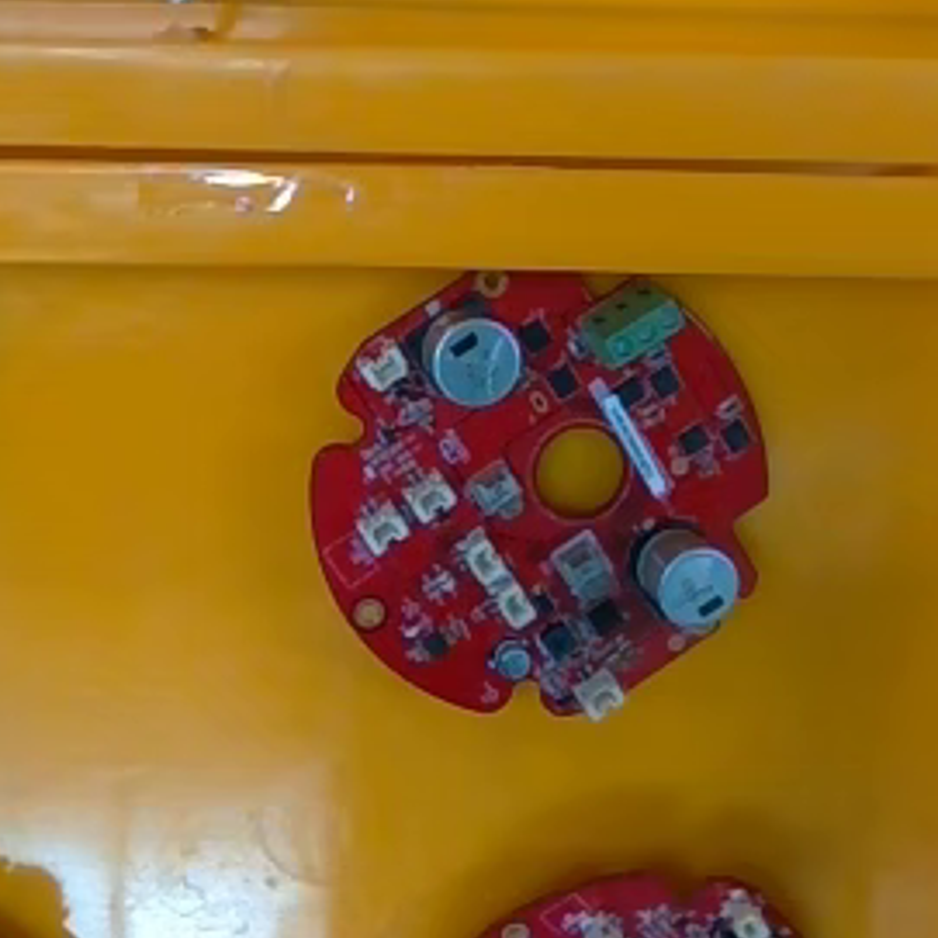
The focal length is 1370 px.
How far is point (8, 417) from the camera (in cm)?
27.0
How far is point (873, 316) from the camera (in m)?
0.270
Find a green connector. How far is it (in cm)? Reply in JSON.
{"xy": [628, 323], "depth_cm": 25.4}
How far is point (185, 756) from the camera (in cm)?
29.3
